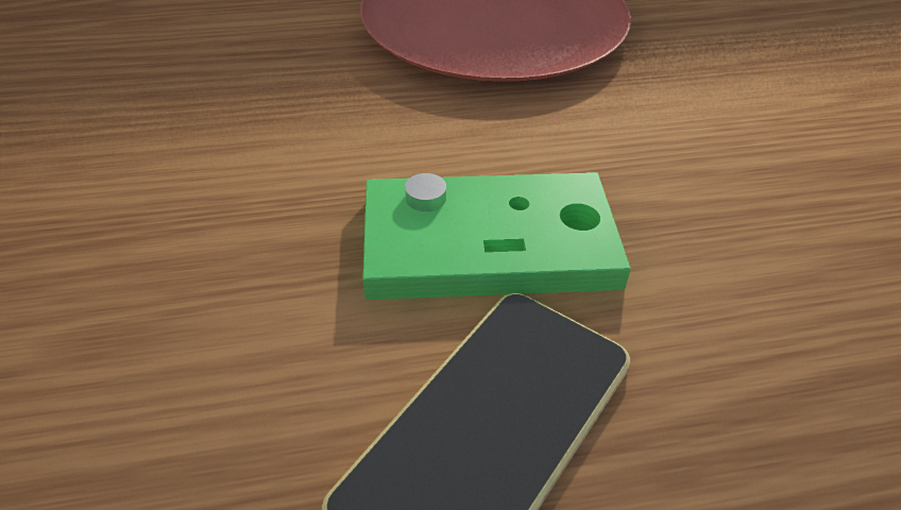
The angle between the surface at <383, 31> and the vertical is 68°.
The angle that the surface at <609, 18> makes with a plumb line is 67°.
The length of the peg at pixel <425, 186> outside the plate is 0.8 centimetres.
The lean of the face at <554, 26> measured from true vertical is 90°.
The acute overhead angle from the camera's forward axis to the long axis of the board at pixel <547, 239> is 86°.
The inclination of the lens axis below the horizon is 45°.
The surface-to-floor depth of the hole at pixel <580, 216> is 1.3 centimetres.
